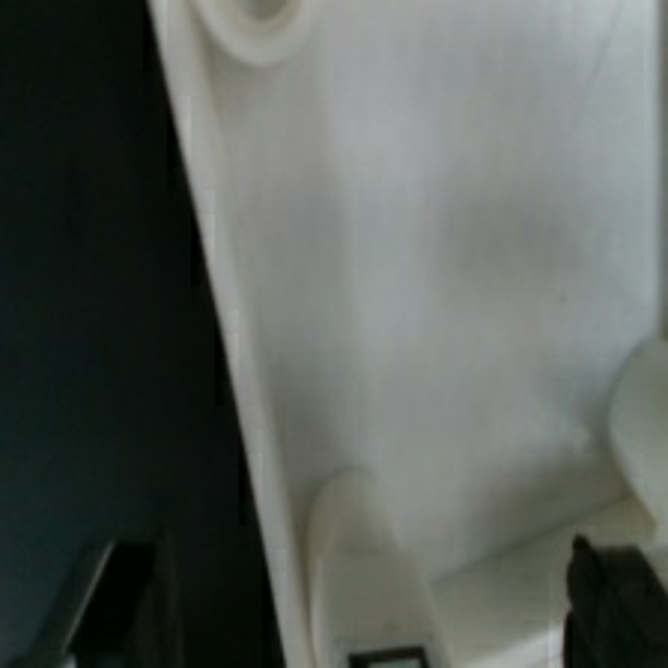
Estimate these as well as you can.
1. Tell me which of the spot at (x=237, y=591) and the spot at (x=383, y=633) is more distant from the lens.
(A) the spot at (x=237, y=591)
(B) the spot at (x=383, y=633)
(A) the spot at (x=237, y=591)
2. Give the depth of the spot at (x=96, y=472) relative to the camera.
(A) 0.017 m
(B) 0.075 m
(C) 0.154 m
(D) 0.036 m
(C) 0.154 m
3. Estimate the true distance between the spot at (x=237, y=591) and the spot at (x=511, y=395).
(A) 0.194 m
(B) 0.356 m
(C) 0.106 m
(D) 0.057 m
(C) 0.106 m
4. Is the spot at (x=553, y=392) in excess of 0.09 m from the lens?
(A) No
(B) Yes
(B) Yes
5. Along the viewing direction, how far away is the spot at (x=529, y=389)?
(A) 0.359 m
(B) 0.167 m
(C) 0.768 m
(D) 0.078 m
(B) 0.167 m
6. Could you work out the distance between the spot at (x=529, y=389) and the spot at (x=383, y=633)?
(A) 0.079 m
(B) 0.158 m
(A) 0.079 m
